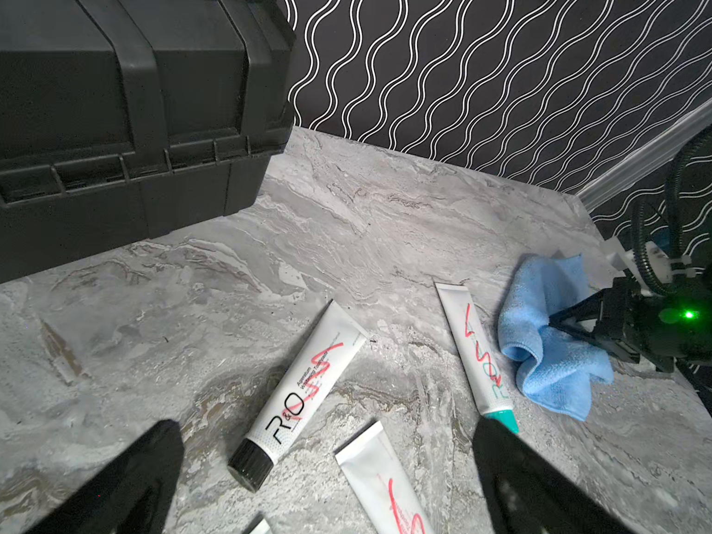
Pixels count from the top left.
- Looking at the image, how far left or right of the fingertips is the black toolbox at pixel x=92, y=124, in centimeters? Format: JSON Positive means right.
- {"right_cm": -12.5}
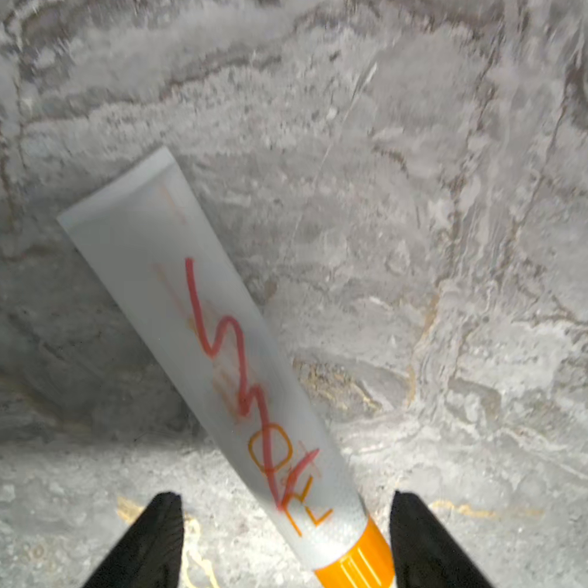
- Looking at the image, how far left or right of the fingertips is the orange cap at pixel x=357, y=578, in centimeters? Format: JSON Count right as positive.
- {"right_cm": 2.4}
